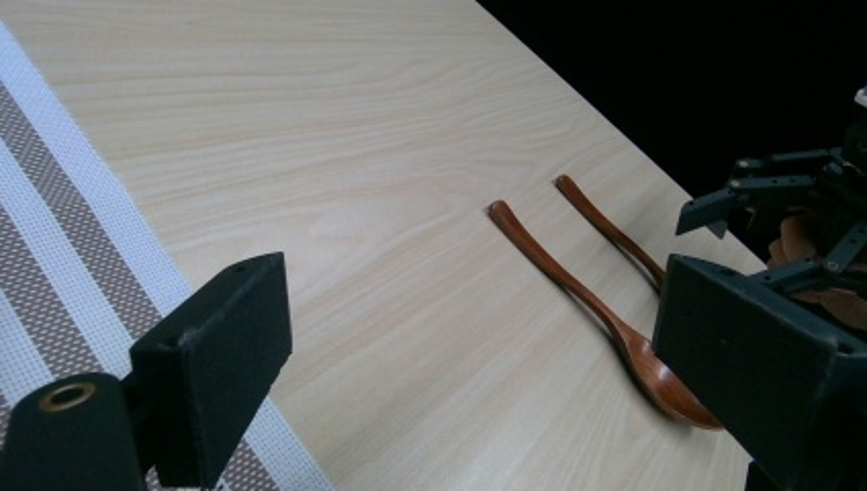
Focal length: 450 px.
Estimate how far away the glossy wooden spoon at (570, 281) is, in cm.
25.8
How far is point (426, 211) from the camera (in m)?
0.268
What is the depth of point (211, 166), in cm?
21.5
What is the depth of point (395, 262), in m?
0.232
